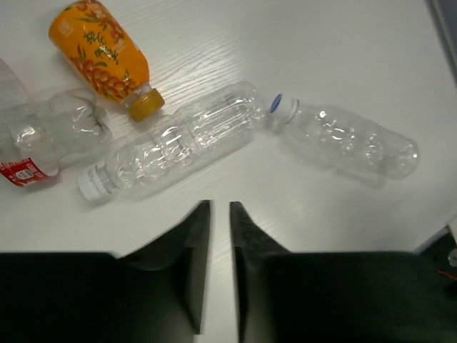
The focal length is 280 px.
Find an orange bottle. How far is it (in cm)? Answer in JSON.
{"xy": [100, 53], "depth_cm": 25.6}
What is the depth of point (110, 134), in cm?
29.1
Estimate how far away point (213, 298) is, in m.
0.353
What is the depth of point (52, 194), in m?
0.300
